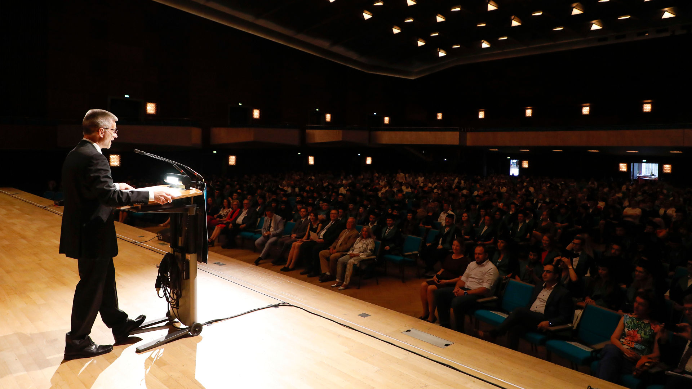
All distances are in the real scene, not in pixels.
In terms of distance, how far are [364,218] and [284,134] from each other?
10.5m

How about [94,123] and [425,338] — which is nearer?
[94,123]

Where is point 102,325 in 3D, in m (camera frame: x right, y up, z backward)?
(-1.61, -0.87, -2.94)

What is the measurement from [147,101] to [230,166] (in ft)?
13.6

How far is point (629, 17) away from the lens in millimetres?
18172

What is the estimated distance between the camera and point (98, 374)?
7.59 ft

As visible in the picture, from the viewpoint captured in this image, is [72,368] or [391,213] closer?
[72,368]

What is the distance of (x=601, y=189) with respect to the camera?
13578 millimetres

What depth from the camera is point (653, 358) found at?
311cm

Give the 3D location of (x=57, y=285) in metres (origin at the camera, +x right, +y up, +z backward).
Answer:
(-2.43, -0.77, -3.73)

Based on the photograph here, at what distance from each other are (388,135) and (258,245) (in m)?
14.5

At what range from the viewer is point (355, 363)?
2527 mm

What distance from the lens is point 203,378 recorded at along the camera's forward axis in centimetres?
231

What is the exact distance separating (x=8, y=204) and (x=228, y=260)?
656 cm

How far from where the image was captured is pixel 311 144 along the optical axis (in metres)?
20.3

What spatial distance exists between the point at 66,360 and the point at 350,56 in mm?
22620

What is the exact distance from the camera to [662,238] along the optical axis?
643 centimetres

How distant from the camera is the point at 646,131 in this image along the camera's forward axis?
53.4 feet

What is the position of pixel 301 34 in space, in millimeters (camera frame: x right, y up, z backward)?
(-2044, 7401, -20516)

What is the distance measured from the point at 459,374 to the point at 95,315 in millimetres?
2018

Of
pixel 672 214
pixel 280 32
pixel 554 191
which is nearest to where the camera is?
pixel 672 214

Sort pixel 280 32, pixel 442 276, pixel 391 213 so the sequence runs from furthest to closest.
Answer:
pixel 280 32
pixel 391 213
pixel 442 276

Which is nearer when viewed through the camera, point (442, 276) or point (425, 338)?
point (425, 338)
